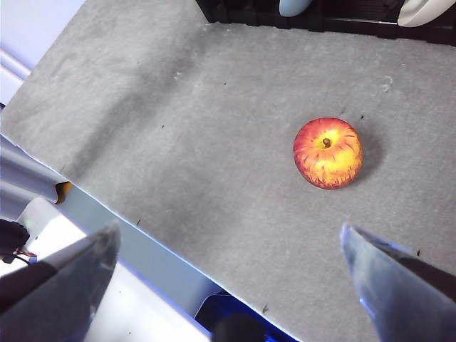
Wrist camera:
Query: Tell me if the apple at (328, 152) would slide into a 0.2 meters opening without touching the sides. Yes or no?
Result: yes
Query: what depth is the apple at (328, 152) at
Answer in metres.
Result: 0.318
